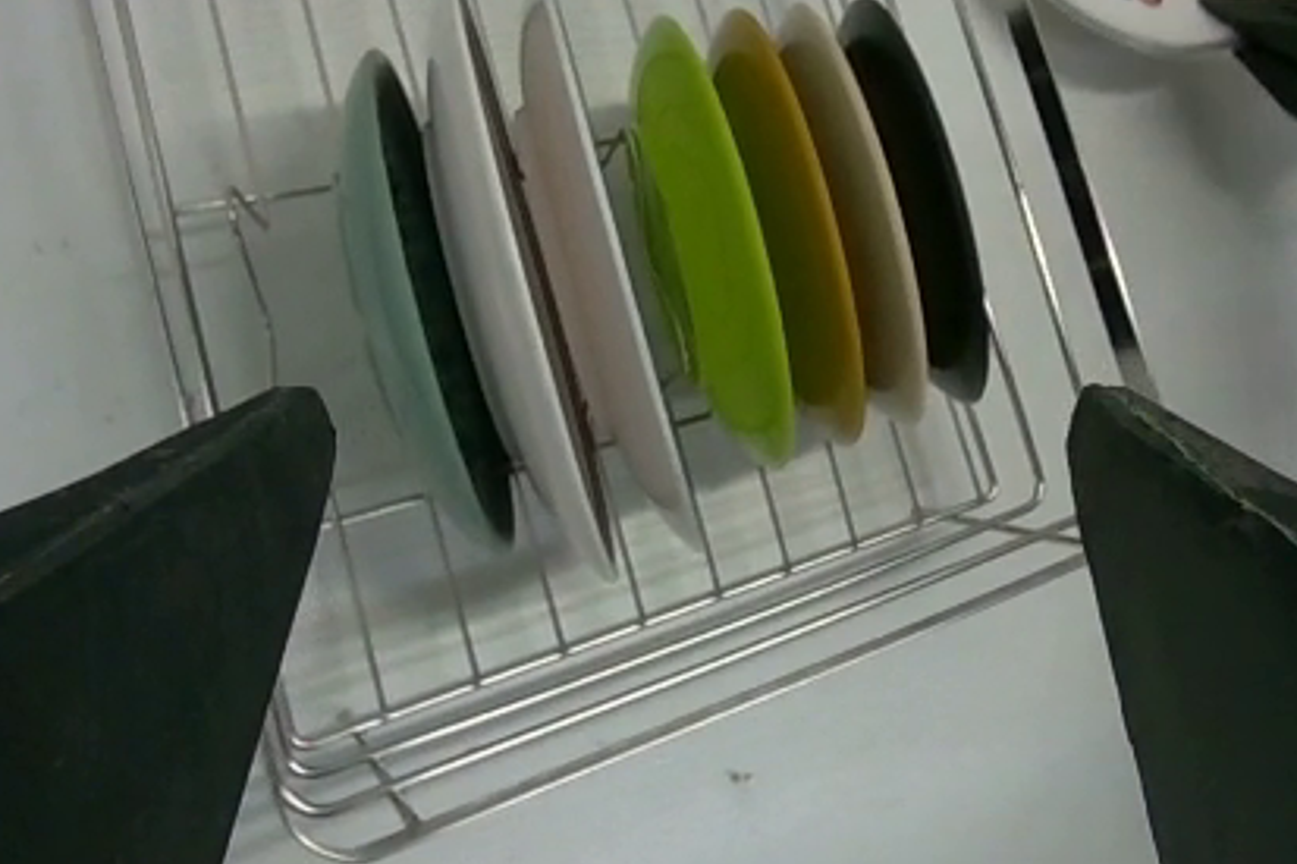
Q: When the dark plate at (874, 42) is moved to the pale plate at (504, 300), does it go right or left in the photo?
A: Left.
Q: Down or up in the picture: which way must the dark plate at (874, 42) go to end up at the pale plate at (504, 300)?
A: Down.
